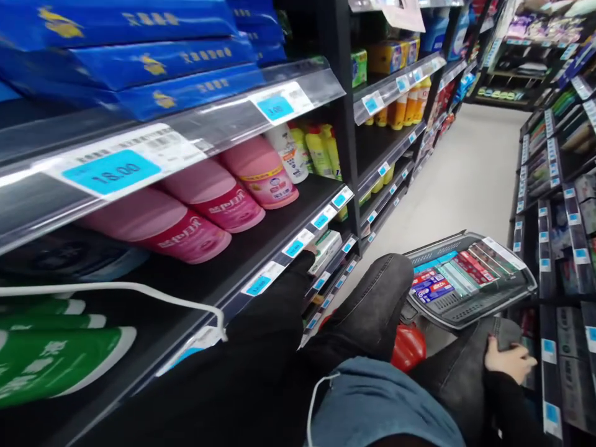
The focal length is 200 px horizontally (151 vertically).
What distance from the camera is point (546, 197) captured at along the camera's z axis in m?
0.717

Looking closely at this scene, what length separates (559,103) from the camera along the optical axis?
88.4 cm

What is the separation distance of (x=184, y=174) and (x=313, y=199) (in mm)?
255

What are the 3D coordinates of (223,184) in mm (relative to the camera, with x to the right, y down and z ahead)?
(-111, -85, 400)

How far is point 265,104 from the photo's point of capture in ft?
0.789

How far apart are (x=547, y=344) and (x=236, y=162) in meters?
1.128

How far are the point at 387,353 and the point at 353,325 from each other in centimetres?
11.0

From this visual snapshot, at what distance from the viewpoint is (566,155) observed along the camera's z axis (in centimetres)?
74.5

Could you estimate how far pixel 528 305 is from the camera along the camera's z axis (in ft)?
1.931

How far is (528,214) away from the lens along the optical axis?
83.9cm

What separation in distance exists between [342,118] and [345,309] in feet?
1.792

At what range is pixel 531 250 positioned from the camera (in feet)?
2.305

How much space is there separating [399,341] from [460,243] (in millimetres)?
609

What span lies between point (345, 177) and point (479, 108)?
118.72 inches

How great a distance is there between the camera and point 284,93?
0.251 meters

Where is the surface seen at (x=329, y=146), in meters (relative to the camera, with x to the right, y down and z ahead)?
(0.072, -0.235, 0.466)

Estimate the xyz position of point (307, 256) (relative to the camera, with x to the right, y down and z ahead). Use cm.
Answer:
(2.7, 11.1, 53.9)

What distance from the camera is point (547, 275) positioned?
21.08 inches
